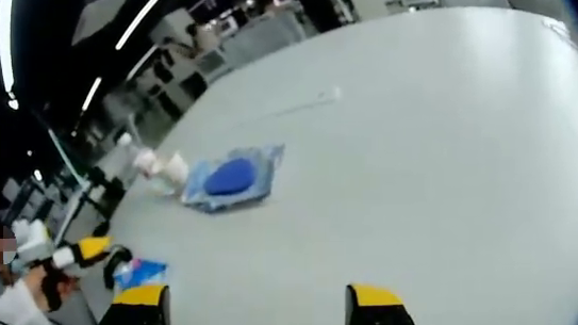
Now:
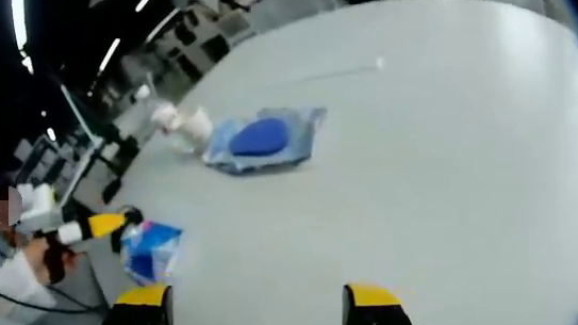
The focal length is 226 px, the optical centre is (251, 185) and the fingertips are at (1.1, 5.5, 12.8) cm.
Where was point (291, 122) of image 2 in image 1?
[255, 161]
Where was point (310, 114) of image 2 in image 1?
[271, 152]
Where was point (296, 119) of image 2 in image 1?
[259, 158]
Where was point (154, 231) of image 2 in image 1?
[143, 268]
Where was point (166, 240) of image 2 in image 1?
[154, 274]
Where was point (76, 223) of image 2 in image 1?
[68, 248]
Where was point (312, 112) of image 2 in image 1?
[272, 150]
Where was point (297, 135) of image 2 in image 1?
[261, 173]
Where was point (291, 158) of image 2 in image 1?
[255, 195]
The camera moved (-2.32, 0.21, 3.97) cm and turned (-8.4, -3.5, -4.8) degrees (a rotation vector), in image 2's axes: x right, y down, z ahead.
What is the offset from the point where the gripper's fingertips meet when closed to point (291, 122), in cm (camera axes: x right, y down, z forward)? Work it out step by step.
Same point in image 1: (255, 161)
Lens distortion: too large to triangulate
Estimated depth ≈ 32.0 cm
Right of the camera ≈ 5.8 cm
Down from the camera ≈ -9.3 cm
Offset = (right, down, depth) - fingertips = (5.8, -9.3, 32.0) - (1.1, 5.5, 12.8) = (4.7, -14.8, 19.2) cm
Between the fingers? no
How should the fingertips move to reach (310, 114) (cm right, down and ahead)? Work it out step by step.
Same point in image 1: (271, 152)
Lens distortion: too large to triangulate
Estimated depth ≈ 29.7 cm
Right of the camera ≈ 8.2 cm
Down from the camera ≈ -9.8 cm
Offset = (right, down, depth) - fingertips = (8.2, -9.8, 29.7) - (1.1, 5.5, 12.8) = (7.1, -15.3, 16.9) cm
Between the fingers? no
